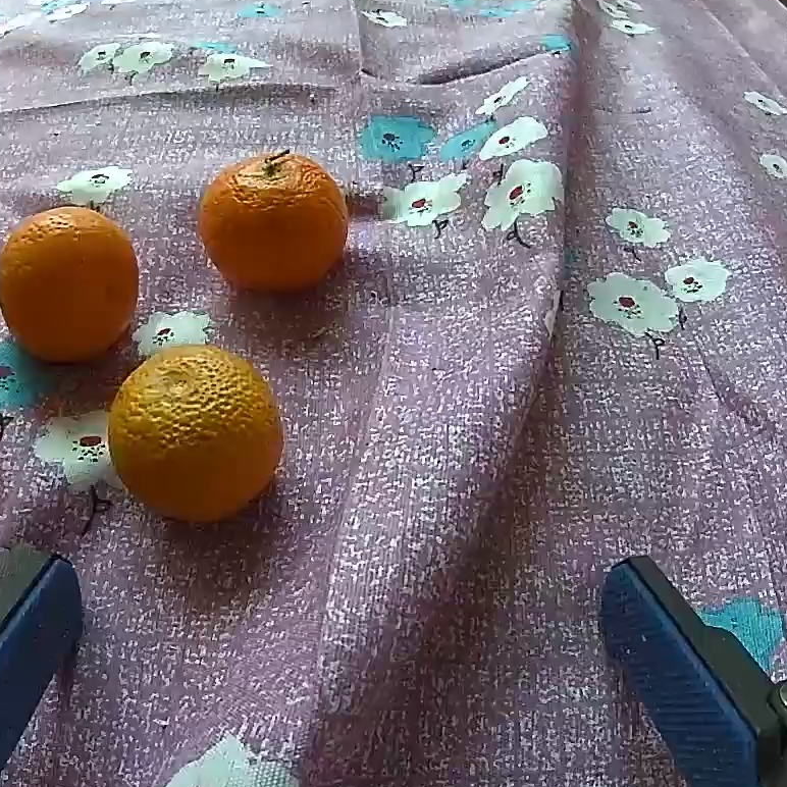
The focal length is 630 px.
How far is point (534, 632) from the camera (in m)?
0.107
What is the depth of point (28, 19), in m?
0.291
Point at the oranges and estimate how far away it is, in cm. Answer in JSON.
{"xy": [196, 432], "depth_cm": 10.4}
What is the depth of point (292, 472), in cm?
12.6
